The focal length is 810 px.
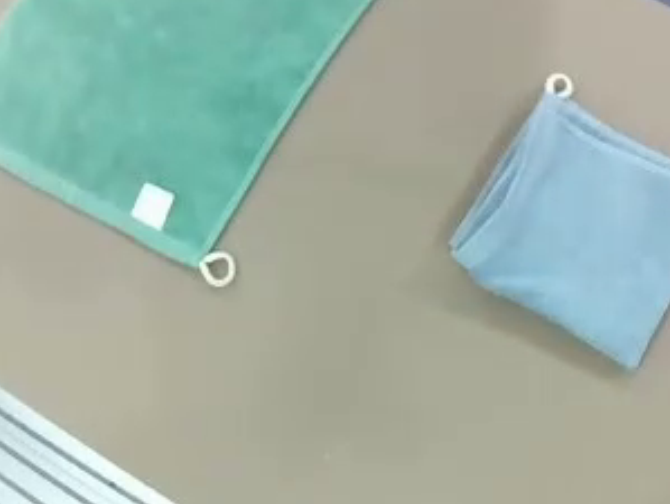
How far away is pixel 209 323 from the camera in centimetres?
66.7

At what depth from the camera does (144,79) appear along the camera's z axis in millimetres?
742

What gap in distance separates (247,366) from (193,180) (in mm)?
172

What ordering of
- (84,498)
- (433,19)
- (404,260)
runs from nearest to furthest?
(404,260) < (433,19) < (84,498)

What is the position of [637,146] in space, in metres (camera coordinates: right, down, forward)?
(0.248, -0.091, 0.640)

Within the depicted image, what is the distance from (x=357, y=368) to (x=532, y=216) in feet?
0.596

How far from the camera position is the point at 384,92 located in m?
0.704

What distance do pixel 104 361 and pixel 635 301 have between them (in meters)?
0.438

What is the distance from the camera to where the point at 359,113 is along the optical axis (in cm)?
70.2

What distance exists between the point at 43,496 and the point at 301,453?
33.3 cm

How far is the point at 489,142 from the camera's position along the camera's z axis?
26.71 inches

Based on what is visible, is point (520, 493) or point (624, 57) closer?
point (520, 493)

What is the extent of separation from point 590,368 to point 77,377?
1.403ft

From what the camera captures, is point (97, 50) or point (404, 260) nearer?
point (404, 260)

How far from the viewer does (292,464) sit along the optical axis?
62.6cm

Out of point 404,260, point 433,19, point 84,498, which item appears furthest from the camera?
point 84,498

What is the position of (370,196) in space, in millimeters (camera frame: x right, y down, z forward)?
(29, -47, 678)

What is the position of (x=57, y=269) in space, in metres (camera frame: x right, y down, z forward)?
(-0.249, 0.012, 0.702)

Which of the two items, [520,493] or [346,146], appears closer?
[520,493]

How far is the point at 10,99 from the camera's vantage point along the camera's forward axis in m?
0.762

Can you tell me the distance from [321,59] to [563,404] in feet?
1.199

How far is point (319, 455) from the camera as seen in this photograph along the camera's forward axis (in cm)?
62.5

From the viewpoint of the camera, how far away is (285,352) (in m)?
0.651
